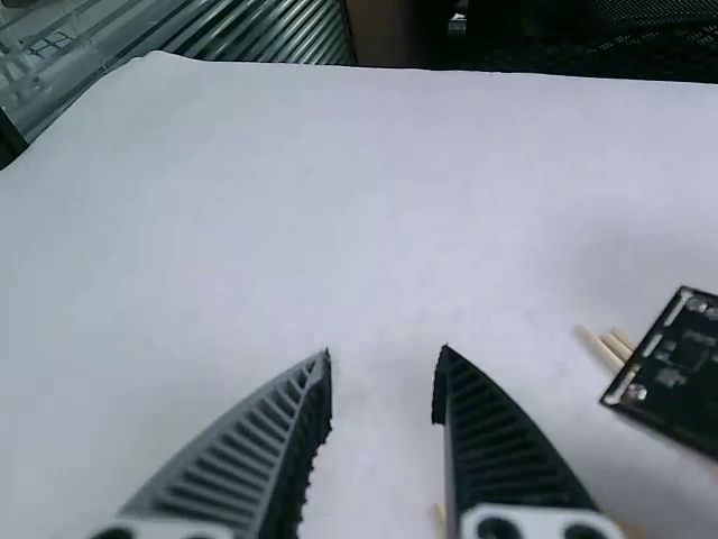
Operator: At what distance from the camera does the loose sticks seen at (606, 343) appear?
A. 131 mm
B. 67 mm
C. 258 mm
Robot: C. 258 mm
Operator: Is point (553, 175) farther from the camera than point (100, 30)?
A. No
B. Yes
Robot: A. No
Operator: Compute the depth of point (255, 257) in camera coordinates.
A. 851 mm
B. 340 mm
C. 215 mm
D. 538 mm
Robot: B. 340 mm
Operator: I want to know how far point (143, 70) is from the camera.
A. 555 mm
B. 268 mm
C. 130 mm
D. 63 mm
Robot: A. 555 mm
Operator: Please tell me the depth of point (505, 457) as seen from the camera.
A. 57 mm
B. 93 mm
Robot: B. 93 mm
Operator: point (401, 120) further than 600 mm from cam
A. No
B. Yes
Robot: A. No
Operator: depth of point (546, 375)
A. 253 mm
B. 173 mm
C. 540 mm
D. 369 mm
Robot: A. 253 mm
